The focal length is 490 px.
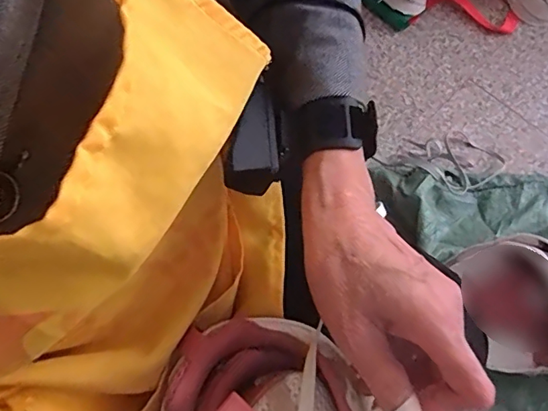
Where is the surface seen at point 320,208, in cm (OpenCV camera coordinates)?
(2.7, 0.0, 27.2)

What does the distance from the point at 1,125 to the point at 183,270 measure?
0.156 m

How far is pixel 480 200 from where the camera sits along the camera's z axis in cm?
74.3

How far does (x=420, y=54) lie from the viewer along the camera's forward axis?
83.4 cm

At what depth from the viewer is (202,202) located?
34.4 cm

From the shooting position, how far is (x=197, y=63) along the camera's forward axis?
216 mm

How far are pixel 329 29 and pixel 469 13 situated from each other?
709mm

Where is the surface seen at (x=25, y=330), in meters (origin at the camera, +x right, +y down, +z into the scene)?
(-0.096, 0.047, 0.232)

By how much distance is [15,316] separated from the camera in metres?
0.224

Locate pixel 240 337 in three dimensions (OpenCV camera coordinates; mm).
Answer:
(-17, 77, 327)

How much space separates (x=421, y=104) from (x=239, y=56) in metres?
0.632

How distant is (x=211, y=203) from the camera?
1.132 feet

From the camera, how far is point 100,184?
18.3 cm

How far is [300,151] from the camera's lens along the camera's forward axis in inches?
11.31

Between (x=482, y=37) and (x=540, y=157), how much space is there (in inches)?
9.71

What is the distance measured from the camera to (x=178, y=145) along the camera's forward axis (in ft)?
0.692
